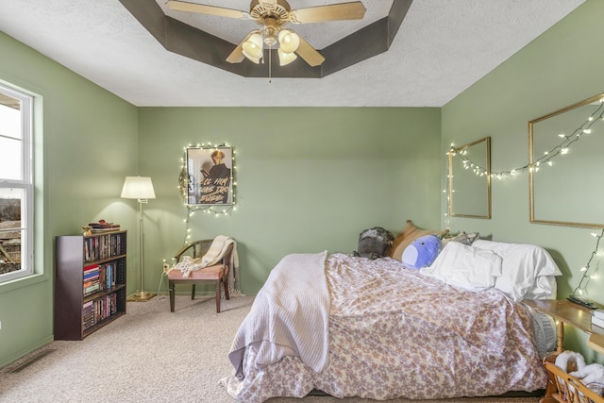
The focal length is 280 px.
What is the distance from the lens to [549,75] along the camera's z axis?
2111 millimetres

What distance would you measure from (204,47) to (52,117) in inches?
61.8

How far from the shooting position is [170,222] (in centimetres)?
384

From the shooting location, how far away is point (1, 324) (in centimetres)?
216

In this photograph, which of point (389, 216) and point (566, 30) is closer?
point (566, 30)

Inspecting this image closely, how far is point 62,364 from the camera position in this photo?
7.24ft

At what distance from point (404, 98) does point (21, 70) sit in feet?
12.5

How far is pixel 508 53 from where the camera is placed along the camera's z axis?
2.44 m

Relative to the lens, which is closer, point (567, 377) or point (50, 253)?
point (567, 377)

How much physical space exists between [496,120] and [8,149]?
440 centimetres

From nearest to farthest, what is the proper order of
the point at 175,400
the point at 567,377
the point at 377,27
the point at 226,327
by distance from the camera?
the point at 567,377 → the point at 175,400 → the point at 377,27 → the point at 226,327

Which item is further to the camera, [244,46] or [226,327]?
[226,327]

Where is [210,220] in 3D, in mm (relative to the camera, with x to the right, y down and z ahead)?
(-1255, 260, 3838)

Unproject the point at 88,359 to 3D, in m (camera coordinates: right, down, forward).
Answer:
(-1.75, 1.29, 2.29)

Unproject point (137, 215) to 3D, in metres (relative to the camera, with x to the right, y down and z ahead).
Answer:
(-2.27, 0.20, 3.84)

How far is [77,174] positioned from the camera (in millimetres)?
2896

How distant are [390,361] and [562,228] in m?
1.56

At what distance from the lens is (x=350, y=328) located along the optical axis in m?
1.76

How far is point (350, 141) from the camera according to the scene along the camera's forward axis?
3.82 m

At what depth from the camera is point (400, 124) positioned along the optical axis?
3.81 meters

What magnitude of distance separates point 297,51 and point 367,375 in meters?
2.25

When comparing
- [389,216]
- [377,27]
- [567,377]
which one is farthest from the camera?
[389,216]

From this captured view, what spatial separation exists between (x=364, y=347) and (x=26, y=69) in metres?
3.47
